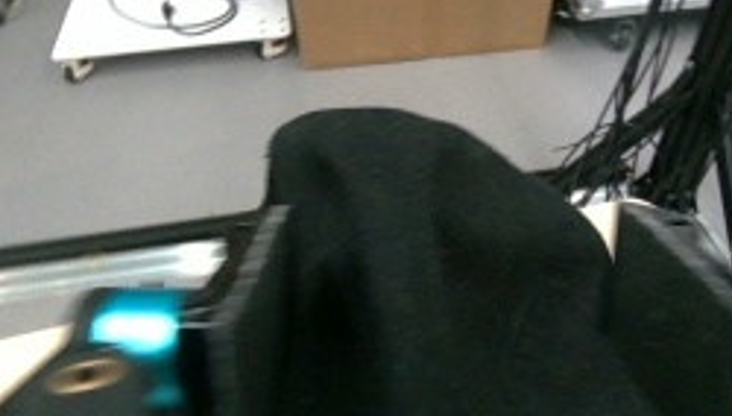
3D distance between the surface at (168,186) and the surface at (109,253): 0.24 m.
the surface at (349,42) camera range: 1.88 m.
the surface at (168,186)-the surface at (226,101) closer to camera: The surface at (168,186).
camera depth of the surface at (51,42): 2.04 m.
